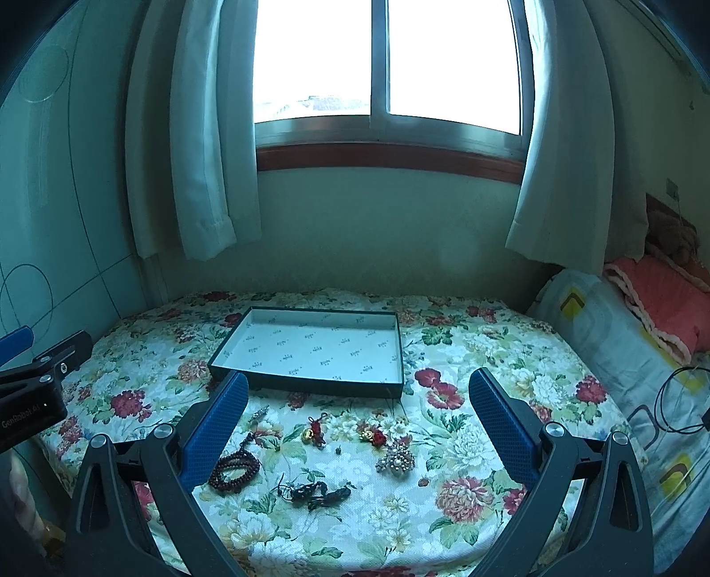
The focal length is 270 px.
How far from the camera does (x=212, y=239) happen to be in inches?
22.42

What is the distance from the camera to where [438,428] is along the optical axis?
34.9cm

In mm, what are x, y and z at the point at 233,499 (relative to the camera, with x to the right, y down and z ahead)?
(-151, 246, 236)

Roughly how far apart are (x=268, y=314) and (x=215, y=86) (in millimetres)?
596

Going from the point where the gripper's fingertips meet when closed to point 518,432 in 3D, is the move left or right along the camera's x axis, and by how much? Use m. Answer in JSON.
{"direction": "right", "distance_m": 0.052}

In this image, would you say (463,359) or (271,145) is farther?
(271,145)

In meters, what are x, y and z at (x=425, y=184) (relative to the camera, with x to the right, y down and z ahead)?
(0.186, -0.313, 0.695)

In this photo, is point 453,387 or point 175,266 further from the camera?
point 175,266

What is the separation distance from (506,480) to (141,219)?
1.00 m

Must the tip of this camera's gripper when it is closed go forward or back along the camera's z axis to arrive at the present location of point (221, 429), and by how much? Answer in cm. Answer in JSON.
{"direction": "back", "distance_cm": 4.5}

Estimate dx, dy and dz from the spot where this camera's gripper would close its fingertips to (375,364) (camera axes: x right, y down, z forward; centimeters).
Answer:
(2.9, 8.4, 35.1)

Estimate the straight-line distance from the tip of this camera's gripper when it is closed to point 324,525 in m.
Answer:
0.24

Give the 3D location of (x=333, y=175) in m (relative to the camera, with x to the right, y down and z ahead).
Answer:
(-0.068, -0.332, 0.690)

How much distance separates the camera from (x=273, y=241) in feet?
2.52

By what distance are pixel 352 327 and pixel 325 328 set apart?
58 mm

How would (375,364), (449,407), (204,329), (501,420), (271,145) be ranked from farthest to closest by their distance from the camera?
(271,145) > (204,329) > (375,364) > (449,407) > (501,420)

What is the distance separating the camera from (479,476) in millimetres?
268

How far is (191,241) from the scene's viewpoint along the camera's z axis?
21.75 inches

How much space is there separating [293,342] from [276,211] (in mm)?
403

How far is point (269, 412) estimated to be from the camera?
1.226ft

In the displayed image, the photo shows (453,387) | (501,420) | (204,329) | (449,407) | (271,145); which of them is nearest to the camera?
(501,420)

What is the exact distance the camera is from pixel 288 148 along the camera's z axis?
64.5cm

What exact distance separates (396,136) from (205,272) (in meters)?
0.75

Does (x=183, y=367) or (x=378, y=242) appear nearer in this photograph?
(x=183, y=367)

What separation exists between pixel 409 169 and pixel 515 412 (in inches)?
28.19

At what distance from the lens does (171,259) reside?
786 millimetres

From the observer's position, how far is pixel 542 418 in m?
0.34
